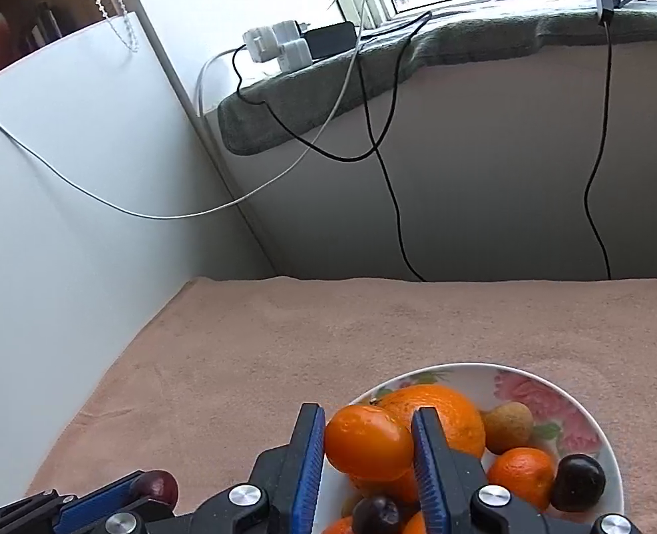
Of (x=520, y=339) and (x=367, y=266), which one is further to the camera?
(x=367, y=266)

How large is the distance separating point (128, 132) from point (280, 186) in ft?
0.745

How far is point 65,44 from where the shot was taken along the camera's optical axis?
1.262ft

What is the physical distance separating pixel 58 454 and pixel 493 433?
0.458 metres

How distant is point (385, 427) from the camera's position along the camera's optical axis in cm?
11.6

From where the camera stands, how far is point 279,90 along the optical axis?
1.532ft

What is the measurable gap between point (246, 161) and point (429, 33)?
314mm

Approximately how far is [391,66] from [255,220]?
0.338 m

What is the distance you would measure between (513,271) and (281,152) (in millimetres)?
329

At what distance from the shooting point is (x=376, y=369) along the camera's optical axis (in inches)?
11.81

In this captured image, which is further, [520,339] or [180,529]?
[520,339]

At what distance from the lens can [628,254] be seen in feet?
1.181

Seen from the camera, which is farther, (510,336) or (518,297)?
(518,297)

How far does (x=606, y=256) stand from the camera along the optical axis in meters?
0.376

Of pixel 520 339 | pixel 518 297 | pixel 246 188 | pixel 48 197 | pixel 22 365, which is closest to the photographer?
pixel 520 339

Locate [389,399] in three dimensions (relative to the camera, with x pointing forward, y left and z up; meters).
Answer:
(0.190, -0.029, -0.064)

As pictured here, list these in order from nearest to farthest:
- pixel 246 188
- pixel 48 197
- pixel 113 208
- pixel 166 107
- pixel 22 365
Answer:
pixel 22 365, pixel 48 197, pixel 113 208, pixel 166 107, pixel 246 188

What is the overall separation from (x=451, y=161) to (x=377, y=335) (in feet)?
0.687

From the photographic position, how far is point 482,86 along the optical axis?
0.349 meters

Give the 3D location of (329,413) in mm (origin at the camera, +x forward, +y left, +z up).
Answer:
(286, 0, -106)

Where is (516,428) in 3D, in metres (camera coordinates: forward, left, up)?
(0.177, -0.093, -0.079)

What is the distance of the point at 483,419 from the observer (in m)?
0.193

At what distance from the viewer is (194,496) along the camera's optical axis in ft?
0.873
